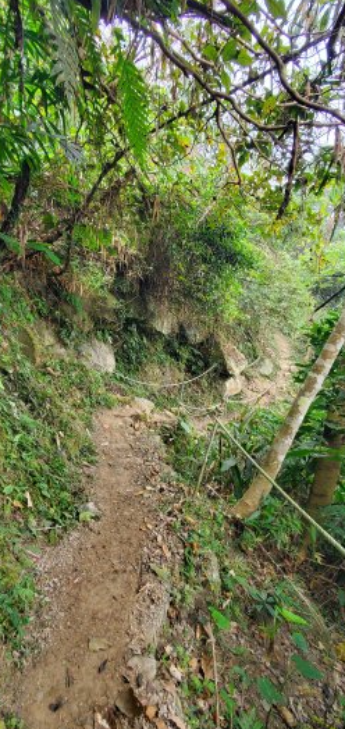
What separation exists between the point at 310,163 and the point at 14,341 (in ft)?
11.2

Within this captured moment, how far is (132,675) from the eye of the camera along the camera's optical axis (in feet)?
7.22

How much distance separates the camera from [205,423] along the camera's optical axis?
7.13m

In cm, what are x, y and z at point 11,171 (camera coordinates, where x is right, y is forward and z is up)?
(-139, 328, 167)

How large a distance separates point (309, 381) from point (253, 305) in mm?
7796

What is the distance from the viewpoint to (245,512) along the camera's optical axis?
377cm

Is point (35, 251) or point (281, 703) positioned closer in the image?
point (281, 703)

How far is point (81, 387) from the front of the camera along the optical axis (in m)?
5.12

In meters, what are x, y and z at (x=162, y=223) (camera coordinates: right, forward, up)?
(-0.17, 6.23, 2.34)

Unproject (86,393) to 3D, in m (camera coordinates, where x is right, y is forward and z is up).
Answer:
(-1.16, 5.14, -0.39)

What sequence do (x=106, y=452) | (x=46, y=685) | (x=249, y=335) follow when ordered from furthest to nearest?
1. (x=249, y=335)
2. (x=106, y=452)
3. (x=46, y=685)

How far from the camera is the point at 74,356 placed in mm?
5478

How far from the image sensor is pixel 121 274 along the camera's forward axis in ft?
22.7

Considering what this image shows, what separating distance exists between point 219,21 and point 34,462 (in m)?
3.09

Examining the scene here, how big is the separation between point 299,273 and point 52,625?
1206 centimetres

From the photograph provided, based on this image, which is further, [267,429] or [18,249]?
[267,429]

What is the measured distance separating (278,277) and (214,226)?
5.16 metres

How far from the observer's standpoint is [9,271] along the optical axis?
4.67m

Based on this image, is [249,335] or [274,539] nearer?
[274,539]

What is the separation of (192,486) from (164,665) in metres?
1.98

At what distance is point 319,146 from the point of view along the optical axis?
8.69 feet

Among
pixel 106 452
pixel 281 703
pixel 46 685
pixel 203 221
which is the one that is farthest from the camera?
pixel 203 221

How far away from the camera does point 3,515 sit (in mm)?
2675
